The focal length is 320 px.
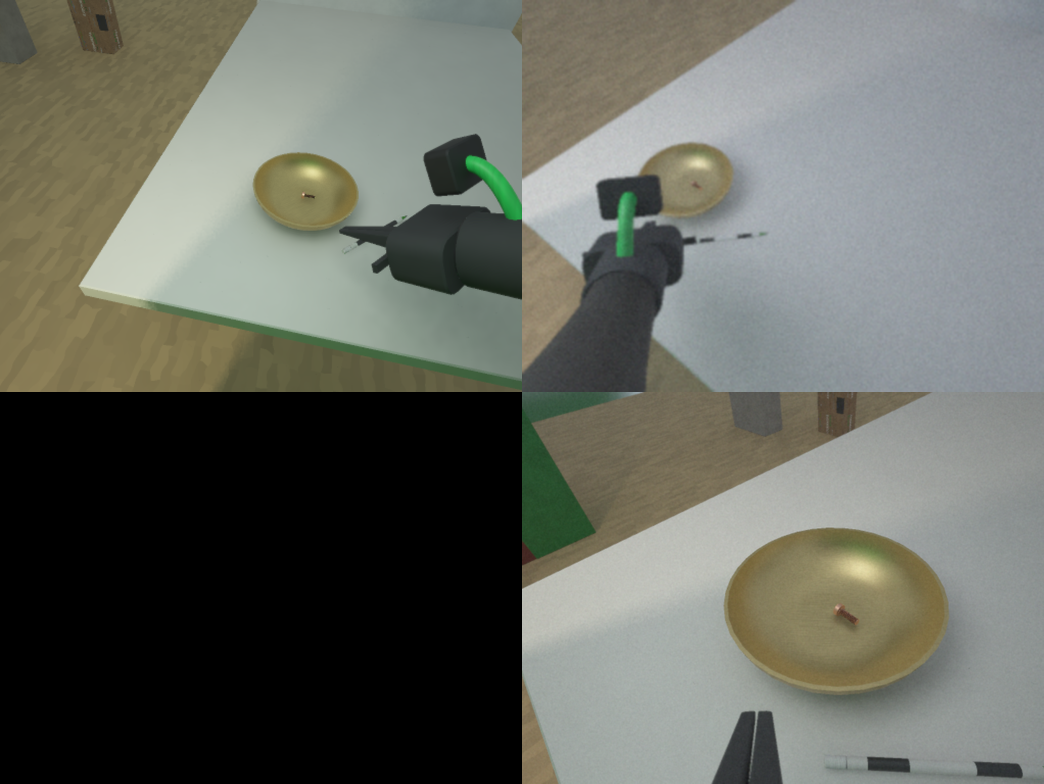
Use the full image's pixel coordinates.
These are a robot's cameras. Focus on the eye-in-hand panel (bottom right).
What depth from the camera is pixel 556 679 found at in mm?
269

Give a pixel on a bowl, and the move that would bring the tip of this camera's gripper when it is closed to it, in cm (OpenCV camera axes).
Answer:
(804, 623), offset (3.1, -2.7, 13.8)

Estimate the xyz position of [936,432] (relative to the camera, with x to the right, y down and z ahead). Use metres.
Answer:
(0.271, -0.274, 0.565)

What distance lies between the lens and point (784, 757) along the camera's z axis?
8.30 inches

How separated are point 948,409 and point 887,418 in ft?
0.41

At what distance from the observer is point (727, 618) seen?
242 mm

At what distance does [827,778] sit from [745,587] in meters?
0.16

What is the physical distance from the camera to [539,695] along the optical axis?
0.26m

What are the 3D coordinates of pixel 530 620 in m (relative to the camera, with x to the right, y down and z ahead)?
(-0.252, 0.032, 0.320)

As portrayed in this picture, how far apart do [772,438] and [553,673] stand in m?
2.61

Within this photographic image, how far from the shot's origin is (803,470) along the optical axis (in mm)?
505

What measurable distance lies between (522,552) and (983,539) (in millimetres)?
1958

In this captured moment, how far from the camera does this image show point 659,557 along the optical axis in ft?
1.23

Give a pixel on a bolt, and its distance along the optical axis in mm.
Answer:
(845, 613), 277 mm

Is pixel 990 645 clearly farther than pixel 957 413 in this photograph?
No

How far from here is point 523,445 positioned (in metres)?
1.39

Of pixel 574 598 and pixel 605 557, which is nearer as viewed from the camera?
pixel 574 598

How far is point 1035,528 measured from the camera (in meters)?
0.35

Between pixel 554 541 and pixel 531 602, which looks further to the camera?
pixel 554 541
